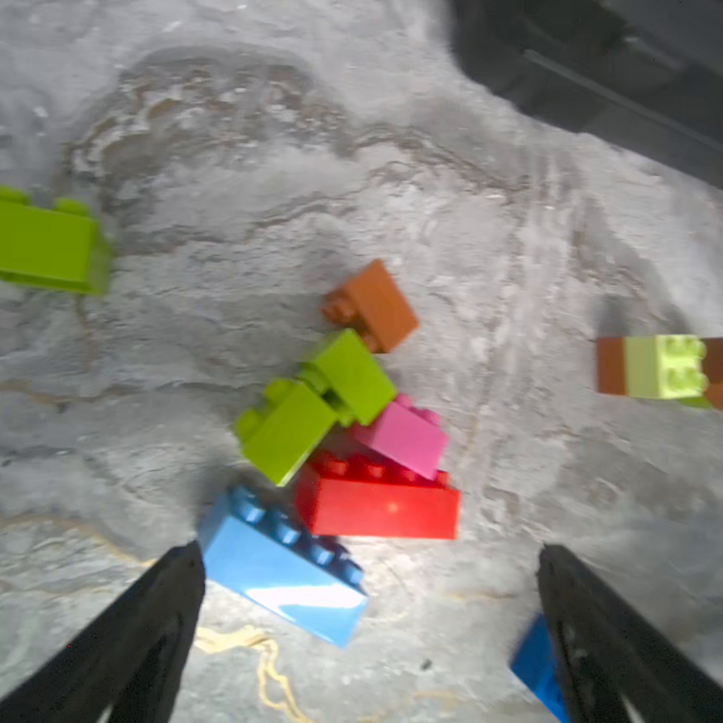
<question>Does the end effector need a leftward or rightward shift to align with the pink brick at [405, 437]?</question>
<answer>Easy: right.</answer>
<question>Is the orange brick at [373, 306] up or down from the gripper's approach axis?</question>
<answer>In the tool frame, the vertical direction toward the orange brick at [373, 306] is up.</answer>
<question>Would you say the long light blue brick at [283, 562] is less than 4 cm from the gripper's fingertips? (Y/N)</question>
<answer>N.</answer>
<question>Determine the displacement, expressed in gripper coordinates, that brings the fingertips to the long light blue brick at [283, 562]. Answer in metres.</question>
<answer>Move 0.032 m left, 0.045 m down and 0.035 m forward.</answer>
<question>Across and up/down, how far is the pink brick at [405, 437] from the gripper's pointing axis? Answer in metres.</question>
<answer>Aligning the claw with the pink brick at [405, 437] in the end effector's frame takes 0.015 m right and 0.022 m down.</answer>
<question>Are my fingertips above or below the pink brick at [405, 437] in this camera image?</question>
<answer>The fingertips appear below the pink brick at [405, 437] in the camera image.</answer>
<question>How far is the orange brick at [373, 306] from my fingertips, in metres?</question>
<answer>0.094 m from the fingertips.</answer>
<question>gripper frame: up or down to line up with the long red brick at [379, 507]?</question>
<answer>To aim directly at the long red brick at [379, 507], the end effector must shift, in its own frame, down.</answer>
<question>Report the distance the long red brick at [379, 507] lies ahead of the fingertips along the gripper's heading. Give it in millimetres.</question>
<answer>54 mm forward.</answer>
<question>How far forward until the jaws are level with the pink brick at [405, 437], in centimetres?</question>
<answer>Still 7.2 cm.</answer>
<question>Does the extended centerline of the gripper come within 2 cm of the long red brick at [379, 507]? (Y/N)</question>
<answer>N.</answer>
